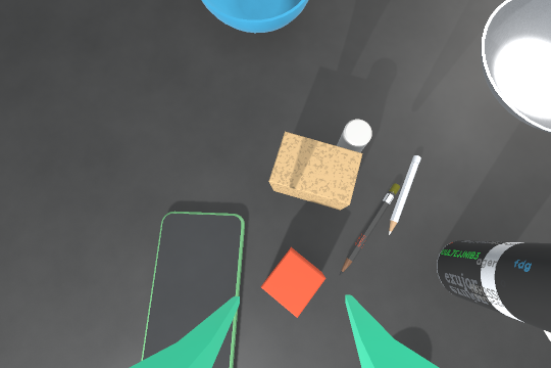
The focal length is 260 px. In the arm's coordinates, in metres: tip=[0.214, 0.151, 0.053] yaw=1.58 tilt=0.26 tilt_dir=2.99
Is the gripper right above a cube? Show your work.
Cube: at (293, 282)
Going straight down, the gripper lands at: (293, 282)
Gap right in the image ≈ 0.000 m
Gap up in the image ≈ 0.000 m
Image right, in the arm's axes = (cos(yaw), sin(yaw)) = (cos(1.58), sin(1.58)) = (-0.009, 1.000)
Image up, in the arm's axes = (-sin(yaw), cos(yaw)) = (-1.000, -0.009)
Move = gap right * image right + gap up * image up = 0.000 * (-0.009, 1.000) + 0.000 * (-1.000, -0.009) = (0.000, 0.000) m
Target = tip + move = (0.214, 0.151) + (0.000, 0.000) = (0.214, 0.151) m
Distance to move = sqrt(0.000^2 + 0.000^2) = 0.000 m
Lined up (within 0.02 m)? 0.000 < 0.02, so yes
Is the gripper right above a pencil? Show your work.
Pencil: at (370, 226)
Going straight down, the gripper lands at: (293, 282)
Gap right in the image ≈ 0.073 m
Gap up in the image ≈ 0.044 m
Image right, in the arm's axes = (cos(yaw), sin(yaw)) = (cos(1.58), sin(1.58)) = (-0.009, 1.000)
Image up, in the arm's axes = (-sin(yaw), cos(yaw)) = (-1.000, -0.009)
Move = gap right * image right + gap up * image up = 0.073 * (-0.009, 1.000) + 0.044 * (-1.000, -0.009) = (-0.045, 0.073) m
Target = tip + move = (0.214, 0.151) + (-0.045, 0.073) = (0.169, 0.224) m
Distance to move = sqrt((-0.045)^2 + 0.073^2) = 0.086 m
Lined up (within 0.02 m)? 0.086 >= 0.02, so no
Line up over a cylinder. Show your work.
Cylinder: at (355, 135)
Going straight down, the gripper lands at: (293, 282)
Gap right in the image ≈ 0.053 m
Gap up in the image ≈ 0.121 m
Image right, in the arm's axes = (cos(yaw), sin(yaw)) = (cos(1.58), sin(1.58)) = (-0.009, 1.000)
Image up, in the arm's axes = (-sin(yaw), cos(yaw)) = (-1.000, -0.009)
Move = gap right * image right + gap up * image up = 0.053 * (-0.009, 1.000) + 0.121 * (-1.000, -0.009) = (-0.121, 0.052) m
Target = tip + move = (0.214, 0.151) + (-0.121, 0.052) = (0.093, 0.203) m
Distance to move = sqrt((-0.121)^2 + 0.052^2) = 0.132 m
Lined up to begin with (within 0.02 m)? 0.132 >= 0.02, so no
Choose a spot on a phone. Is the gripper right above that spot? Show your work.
Phone: at (194, 278)
Going straight down, the gripper lands at: (293, 282)
Gap right in the image ≈ -0.089 m
Gap up in the image ≈ 0.000 m
Image right, in the arm's axes = (cos(yaw), sin(yaw)) = (cos(1.58), sin(1.58)) = (-0.009, 1.000)
Image up, in the arm's axes = (-sin(yaw), cos(yaw)) = (-1.000, -0.009)
Move = gap right * image right + gap up * image up = -0.089 * (-0.009, 1.000) + 0.000 * (-1.000, -0.009) = (0.001, -0.089) m
Target = tip + move = (0.214, 0.151) + (0.001, -0.089) = (0.215, 0.062) m
Distance to move = sqrt(0.001^2 + (-0.089)^2) = 0.089 m
Lined up (within 0.02 m)? 0.089 >= 0.02, so no
